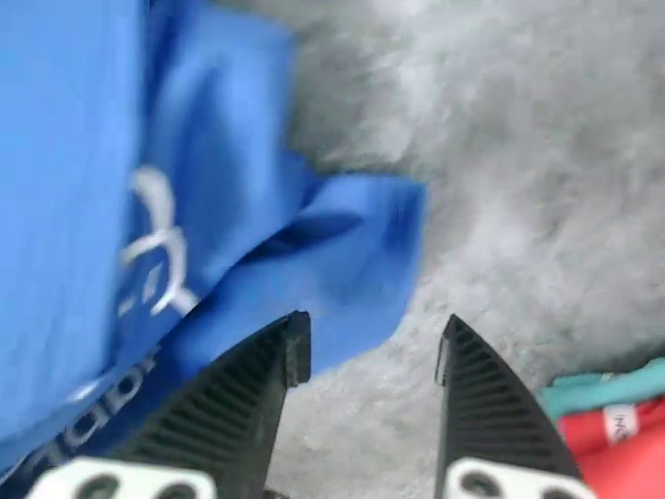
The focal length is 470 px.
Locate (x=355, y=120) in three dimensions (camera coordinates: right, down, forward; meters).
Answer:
(0.004, -0.040, 0.144)

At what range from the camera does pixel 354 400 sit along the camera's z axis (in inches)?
8.66

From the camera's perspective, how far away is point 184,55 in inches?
5.11

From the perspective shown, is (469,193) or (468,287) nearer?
(469,193)

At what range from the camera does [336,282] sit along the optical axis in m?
0.173

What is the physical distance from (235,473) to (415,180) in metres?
0.105

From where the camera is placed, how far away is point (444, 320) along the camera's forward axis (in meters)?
0.188

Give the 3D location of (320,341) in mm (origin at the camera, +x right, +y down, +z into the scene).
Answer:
(-9, 37, 189)

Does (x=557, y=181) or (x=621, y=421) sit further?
(x=621, y=421)

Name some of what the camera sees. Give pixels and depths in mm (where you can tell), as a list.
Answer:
- teal shirt (607, 397): 183 mm
- crumpled blue shirt (157, 207)

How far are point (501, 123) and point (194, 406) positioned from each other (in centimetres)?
11.4

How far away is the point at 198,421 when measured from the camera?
0.089 meters

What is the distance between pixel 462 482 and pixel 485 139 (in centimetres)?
10.4

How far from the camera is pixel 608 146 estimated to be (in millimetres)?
143

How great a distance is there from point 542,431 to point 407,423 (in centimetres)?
15.0

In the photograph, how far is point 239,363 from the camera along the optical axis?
0.350 feet

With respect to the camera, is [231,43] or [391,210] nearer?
[231,43]

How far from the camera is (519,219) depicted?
0.525 feet
